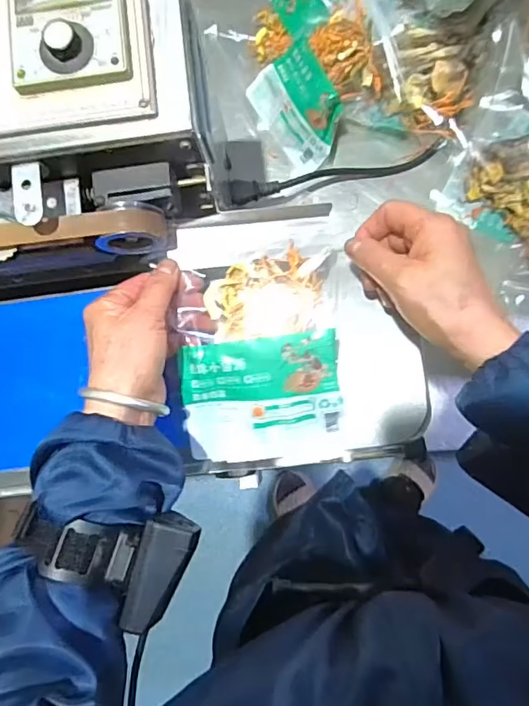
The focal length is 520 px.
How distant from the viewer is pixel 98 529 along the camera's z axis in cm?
30.8

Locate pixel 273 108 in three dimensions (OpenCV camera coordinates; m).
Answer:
(0.010, -0.272, 0.574)

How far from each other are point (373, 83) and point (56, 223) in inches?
14.90

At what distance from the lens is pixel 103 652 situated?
31.1 cm

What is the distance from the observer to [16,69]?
311 mm

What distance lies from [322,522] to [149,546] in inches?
11.36

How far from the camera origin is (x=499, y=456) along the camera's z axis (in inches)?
13.18

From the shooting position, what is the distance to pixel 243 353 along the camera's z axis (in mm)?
369

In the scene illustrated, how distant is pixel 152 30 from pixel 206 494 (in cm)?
106.4

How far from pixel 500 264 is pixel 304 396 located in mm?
316

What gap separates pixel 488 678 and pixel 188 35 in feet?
1.324

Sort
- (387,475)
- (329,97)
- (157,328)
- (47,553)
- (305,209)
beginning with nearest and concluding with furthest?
(47,553)
(157,328)
(305,209)
(329,97)
(387,475)

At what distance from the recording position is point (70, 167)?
354 millimetres

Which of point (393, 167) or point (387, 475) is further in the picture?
point (387, 475)

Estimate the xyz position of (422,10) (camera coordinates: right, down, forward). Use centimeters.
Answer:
(17.3, -37.6, 56.8)

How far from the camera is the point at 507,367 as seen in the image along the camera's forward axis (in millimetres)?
299

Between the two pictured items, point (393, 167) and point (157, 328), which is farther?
point (393, 167)

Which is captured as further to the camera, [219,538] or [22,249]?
[219,538]

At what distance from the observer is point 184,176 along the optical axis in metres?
0.364

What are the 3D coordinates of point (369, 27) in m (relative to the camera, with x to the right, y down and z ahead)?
(0.107, -0.332, 0.527)

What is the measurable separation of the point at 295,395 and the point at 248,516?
0.942 meters

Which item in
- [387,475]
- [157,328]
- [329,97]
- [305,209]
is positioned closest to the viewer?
[157,328]

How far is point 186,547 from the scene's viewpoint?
0.319 m
